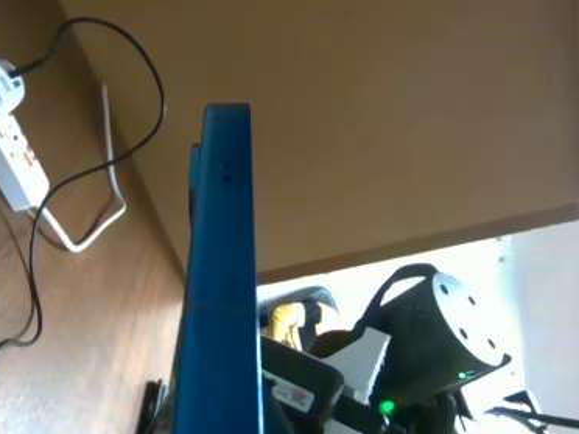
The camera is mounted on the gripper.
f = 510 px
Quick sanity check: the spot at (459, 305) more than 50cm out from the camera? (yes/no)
no

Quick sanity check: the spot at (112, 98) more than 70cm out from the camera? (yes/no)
yes

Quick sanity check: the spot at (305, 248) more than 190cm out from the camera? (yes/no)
no

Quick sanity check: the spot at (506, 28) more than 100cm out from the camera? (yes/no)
no

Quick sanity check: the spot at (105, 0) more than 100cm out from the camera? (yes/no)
no

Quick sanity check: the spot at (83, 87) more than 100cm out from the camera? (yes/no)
no

